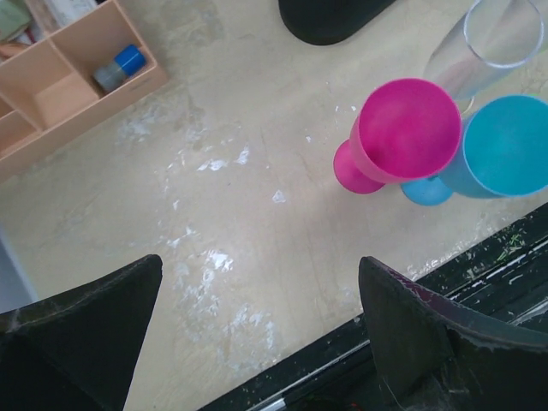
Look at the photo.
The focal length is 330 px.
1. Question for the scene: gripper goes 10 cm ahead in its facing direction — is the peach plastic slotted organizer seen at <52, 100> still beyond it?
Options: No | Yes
Yes
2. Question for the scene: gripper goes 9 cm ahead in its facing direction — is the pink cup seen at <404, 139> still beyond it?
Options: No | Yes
Yes
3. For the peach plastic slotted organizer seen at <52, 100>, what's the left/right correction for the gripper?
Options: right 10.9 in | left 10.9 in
left 10.9 in
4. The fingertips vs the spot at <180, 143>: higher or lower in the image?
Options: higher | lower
lower
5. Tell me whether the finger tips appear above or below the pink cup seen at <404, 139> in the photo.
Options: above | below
below
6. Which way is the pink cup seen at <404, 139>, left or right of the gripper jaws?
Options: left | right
right
